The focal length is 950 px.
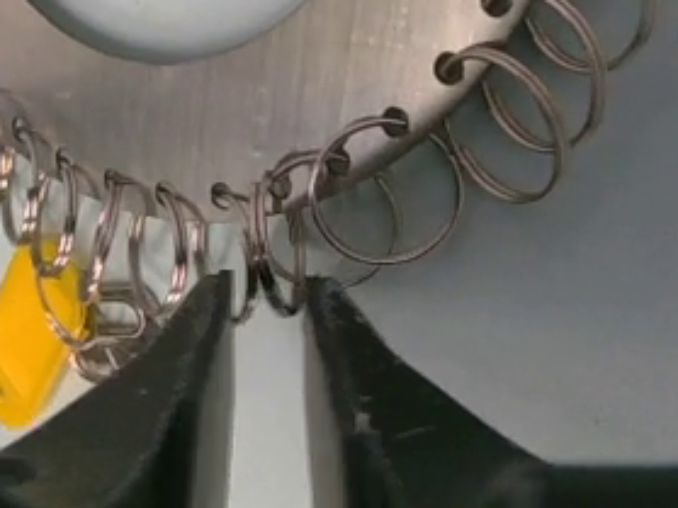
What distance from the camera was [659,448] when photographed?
14.1cm

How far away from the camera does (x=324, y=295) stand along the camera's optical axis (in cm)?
13.4

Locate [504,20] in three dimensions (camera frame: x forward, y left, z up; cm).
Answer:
(12.7, -2.2, 3.1)

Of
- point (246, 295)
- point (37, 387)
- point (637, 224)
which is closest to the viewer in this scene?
point (637, 224)

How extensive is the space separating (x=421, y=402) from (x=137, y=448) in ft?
0.094

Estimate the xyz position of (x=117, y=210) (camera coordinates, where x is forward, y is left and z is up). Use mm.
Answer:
(171, 40, 8)

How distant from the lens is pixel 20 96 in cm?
17.2

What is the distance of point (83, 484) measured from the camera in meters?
0.073

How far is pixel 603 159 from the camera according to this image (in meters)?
0.130

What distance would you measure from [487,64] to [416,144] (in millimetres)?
16

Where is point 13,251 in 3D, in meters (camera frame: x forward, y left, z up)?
(0.192, 0.067, 0.001)

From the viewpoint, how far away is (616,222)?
5.24 inches

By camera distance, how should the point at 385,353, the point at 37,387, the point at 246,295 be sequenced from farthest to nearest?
the point at 37,387, the point at 246,295, the point at 385,353

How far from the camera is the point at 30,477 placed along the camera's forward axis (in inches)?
2.93

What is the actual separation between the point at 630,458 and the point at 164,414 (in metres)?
0.081

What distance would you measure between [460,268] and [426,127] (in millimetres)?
23

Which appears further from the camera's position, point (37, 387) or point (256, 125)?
point (37, 387)

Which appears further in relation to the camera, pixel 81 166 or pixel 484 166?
pixel 81 166

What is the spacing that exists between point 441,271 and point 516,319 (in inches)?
0.52

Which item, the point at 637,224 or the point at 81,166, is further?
the point at 81,166

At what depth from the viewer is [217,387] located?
11.2 cm

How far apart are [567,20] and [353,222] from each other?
1.81 inches

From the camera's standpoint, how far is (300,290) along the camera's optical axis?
156 millimetres
